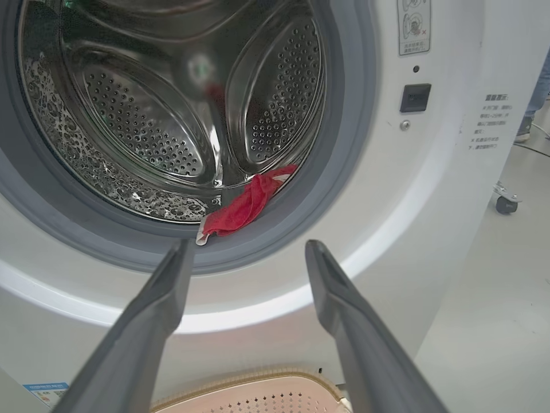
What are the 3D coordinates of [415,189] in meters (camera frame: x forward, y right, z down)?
(0.272, 0.131, -0.015)

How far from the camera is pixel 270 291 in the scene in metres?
0.329

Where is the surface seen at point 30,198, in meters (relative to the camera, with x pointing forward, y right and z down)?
(0.237, -0.225, -0.008)

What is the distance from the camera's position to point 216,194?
0.638 metres

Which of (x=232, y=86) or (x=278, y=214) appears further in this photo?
(x=232, y=86)

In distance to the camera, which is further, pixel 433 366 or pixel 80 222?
pixel 433 366

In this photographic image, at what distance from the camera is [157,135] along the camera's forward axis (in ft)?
1.906

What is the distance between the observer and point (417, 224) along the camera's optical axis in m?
0.298

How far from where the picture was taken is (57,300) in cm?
28.4

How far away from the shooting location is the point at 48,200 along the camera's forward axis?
24.5 cm

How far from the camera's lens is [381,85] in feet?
0.762

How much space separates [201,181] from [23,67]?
40.9 cm

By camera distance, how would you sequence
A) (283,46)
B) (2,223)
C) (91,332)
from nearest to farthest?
(2,223) → (91,332) → (283,46)

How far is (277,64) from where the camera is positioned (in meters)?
0.545

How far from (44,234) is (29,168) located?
0.066m

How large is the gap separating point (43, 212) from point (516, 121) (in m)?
0.432

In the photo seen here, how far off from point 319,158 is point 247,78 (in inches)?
13.88
